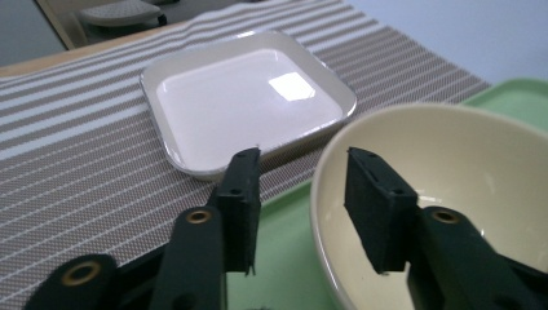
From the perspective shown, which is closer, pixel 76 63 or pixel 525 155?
pixel 525 155

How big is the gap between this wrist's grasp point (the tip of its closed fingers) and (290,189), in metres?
0.063

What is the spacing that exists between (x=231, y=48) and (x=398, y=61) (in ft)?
0.559

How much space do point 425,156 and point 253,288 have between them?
4.60 inches

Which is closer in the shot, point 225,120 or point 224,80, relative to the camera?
point 225,120

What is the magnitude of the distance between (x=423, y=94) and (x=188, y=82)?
0.217m

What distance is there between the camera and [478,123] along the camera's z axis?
0.445ft

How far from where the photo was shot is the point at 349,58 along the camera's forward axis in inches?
11.38

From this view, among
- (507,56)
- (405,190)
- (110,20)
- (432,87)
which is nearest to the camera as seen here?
(405,190)

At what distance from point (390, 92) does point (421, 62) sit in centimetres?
6.5

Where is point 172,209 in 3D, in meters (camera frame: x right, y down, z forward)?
(-0.065, 0.035, 0.179)

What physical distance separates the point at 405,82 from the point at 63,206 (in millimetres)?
292

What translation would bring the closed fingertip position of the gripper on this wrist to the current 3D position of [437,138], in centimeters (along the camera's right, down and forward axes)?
(7.6, -1.6, 3.2)

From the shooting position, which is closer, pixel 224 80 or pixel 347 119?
pixel 347 119

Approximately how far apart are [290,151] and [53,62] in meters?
0.317

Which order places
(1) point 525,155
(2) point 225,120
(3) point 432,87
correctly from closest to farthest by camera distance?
(1) point 525,155 → (2) point 225,120 → (3) point 432,87

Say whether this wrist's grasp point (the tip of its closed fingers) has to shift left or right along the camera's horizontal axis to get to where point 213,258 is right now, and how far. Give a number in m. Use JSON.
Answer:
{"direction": "left", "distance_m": 0.022}

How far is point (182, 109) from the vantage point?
0.790 feet

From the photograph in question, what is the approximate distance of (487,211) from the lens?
0.152 metres

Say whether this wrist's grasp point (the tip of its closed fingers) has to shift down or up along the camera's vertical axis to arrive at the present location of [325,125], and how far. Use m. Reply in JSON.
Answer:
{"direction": "up", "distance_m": 0.029}

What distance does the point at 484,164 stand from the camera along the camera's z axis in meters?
0.143

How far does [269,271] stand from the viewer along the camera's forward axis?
15.2cm

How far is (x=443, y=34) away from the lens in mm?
321

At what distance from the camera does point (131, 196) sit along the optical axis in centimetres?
18.6

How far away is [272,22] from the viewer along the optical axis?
1.123ft

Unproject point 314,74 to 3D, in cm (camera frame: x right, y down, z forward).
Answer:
(3.7, -7.5, 25.9)

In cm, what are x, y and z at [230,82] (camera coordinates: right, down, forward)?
(-4.1, -6.9, 26.5)
